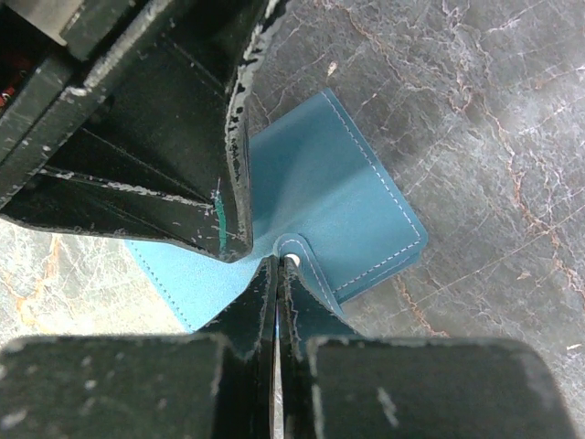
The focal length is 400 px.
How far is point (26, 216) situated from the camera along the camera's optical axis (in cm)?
9.2

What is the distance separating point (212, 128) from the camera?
0.092 metres

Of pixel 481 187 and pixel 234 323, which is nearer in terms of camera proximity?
pixel 234 323

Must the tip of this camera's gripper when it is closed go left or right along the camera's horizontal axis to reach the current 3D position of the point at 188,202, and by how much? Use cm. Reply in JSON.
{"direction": "left", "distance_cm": 2.3}

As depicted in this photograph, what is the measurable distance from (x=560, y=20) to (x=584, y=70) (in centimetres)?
2.1

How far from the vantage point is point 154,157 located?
0.321 feet

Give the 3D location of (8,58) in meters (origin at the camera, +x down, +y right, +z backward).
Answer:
(-0.027, -0.047, -0.064)

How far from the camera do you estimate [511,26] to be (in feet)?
0.507

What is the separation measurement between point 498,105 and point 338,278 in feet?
0.309

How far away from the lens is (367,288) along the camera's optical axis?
176mm

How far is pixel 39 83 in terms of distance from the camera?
0.202 ft

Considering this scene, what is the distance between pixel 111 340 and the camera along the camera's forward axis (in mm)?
33

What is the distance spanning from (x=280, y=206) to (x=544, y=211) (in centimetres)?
11.0

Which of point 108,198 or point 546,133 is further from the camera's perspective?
point 546,133

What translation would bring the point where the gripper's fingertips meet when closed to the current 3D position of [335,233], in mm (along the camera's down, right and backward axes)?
(-12, 22, -6)

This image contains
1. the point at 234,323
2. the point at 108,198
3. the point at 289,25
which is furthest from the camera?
the point at 289,25

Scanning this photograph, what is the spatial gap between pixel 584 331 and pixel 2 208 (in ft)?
0.709

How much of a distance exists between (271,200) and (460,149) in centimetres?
8.0

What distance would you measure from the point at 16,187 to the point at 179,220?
1.84 inches

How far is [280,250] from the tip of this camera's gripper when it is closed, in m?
0.009

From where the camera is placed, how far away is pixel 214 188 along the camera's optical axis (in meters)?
0.110

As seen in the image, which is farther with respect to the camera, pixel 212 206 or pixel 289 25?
pixel 289 25

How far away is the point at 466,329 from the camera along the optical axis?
17.6cm

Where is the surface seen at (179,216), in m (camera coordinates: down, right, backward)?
(-0.001, -0.034, -0.118)

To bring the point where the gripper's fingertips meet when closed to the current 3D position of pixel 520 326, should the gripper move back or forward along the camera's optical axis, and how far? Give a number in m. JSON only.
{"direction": "forward", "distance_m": 0.024}

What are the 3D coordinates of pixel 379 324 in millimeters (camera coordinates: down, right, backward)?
(47, 39, -178)

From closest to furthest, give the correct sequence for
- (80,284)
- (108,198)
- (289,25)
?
1. (108,198)
2. (289,25)
3. (80,284)
